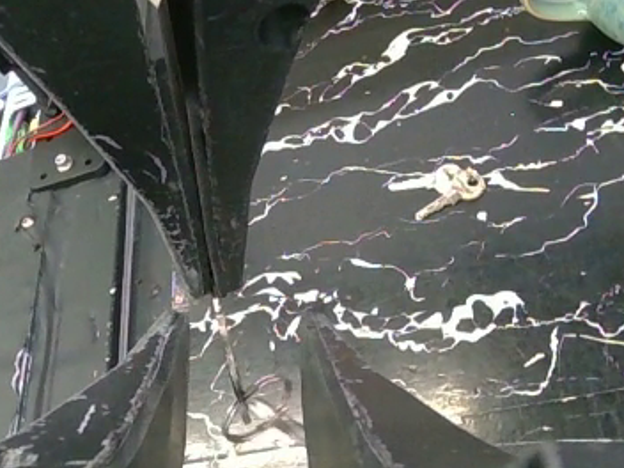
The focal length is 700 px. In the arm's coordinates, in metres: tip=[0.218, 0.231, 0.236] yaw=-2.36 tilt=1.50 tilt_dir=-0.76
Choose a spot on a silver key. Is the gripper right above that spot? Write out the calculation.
Silver key: at (465, 183)
Going straight down, the gripper lands at: (245, 317)
Offset right in the picture ≈ 0.061 m
Offset up in the picture ≈ 0.191 m
Picture right, in the arm's axes = (cos(yaw), sin(yaw)) = (cos(-2.36), sin(-2.36)) = (-0.710, -0.704)
Picture up, in the arm's axes = (-sin(yaw), cos(yaw)) = (0.704, -0.710)
Move = offset right × picture right + offset up × picture up = 0.061 × (-0.710, -0.704) + 0.191 × (0.704, -0.710) = (0.091, -0.179) m
Goal = tip + move = (0.218, 0.231) + (0.091, -0.179) = (0.309, 0.052) m
Length of the move = √(0.091² + (-0.179)²) = 0.201 m
Lined up (within 0.02 m)? 0.201 ≥ 0.02, so no
